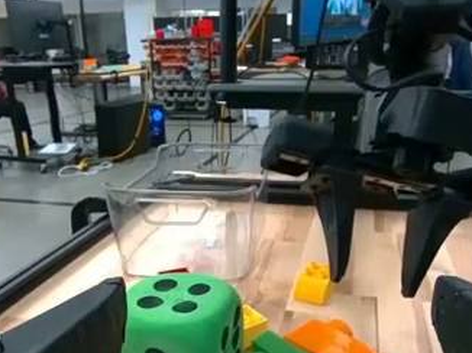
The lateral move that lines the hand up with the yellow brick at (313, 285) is 6 centimetres to the right.
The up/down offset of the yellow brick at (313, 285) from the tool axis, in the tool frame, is 17 centimetres down.
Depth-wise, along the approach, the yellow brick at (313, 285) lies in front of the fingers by 32 centimetres.
